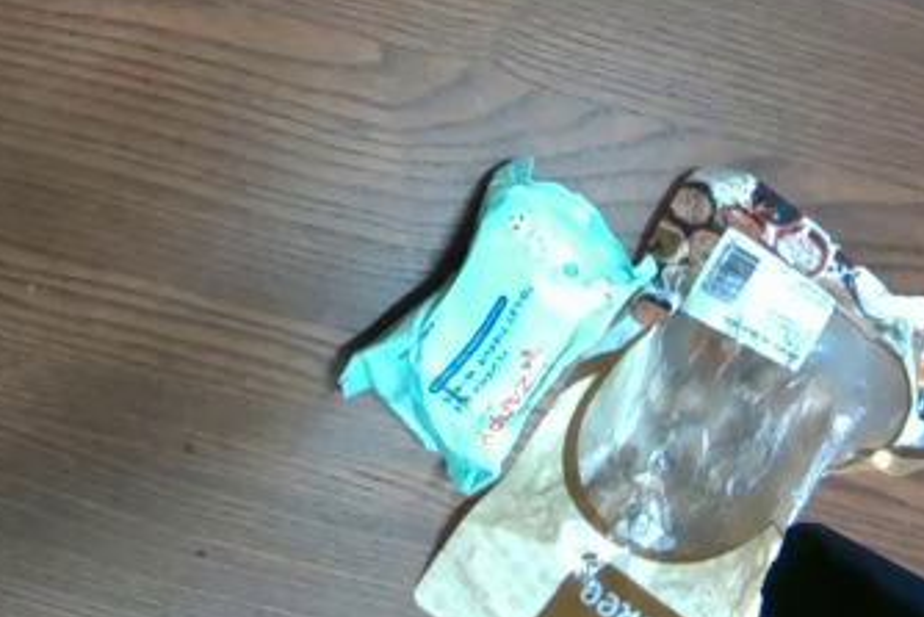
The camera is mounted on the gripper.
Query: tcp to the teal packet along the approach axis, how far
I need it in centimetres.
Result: I'd say 22.6 centimeters.
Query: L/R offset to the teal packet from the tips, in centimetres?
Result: Should be 4.8 centimeters to the right.
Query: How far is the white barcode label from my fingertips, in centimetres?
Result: That's about 31.5 centimeters.
